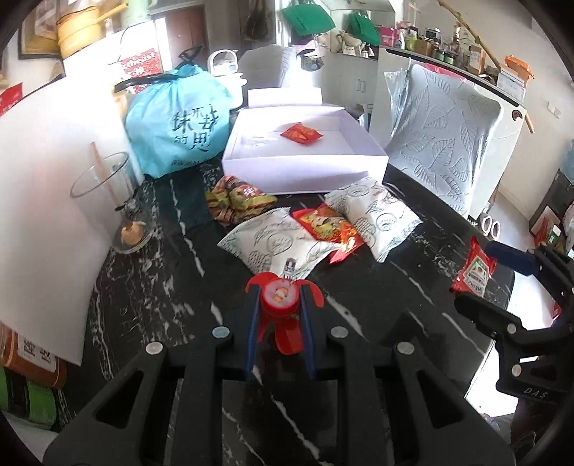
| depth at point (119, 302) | 19.5 centimetres. |
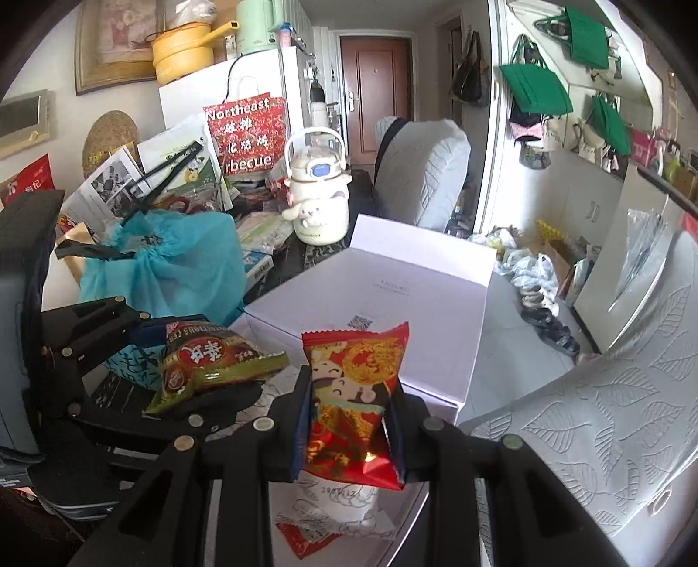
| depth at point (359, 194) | 64.6 centimetres. |
